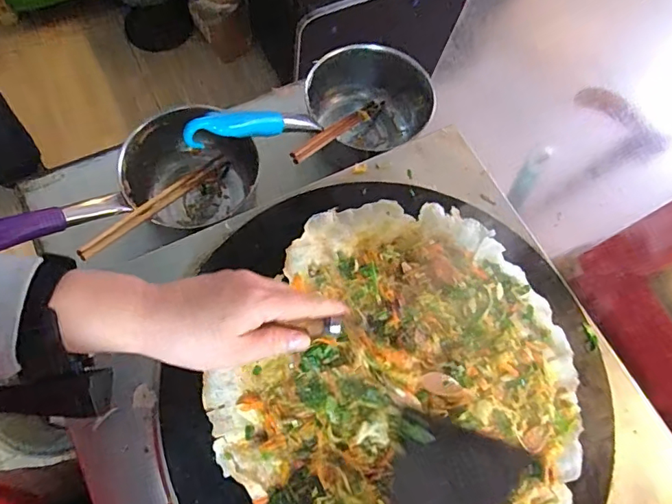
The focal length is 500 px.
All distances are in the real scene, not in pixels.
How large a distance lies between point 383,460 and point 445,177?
30.2cm

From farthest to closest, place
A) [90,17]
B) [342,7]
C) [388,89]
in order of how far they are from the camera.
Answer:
[90,17]
[342,7]
[388,89]

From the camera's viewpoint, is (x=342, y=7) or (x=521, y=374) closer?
(x=521, y=374)

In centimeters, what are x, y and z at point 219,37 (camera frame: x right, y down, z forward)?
(-35.0, -64.7, 147.6)

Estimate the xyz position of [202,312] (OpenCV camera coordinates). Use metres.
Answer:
(-0.087, 0.040, 0.318)

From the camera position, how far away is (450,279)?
47.1cm

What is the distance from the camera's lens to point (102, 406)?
1.059 feet

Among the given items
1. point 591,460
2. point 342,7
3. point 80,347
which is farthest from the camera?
point 342,7

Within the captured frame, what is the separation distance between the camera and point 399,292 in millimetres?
463

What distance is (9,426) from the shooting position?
2.788 feet

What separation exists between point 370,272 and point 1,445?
0.800 meters

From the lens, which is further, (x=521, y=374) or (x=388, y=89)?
(x=388, y=89)

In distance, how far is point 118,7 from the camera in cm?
143.3

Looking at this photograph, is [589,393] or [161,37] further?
[161,37]

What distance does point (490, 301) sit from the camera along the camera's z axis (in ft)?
1.552

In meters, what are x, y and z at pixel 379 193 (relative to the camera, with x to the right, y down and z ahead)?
(0.043, -0.058, 0.503)

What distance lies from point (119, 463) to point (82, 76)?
1498 mm

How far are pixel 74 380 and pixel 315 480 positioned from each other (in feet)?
0.674

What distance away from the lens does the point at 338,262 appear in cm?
47.0

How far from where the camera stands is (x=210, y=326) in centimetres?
32.0

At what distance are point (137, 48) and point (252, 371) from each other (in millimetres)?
1430

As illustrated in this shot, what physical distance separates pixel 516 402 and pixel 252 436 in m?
0.229

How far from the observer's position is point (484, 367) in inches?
17.83
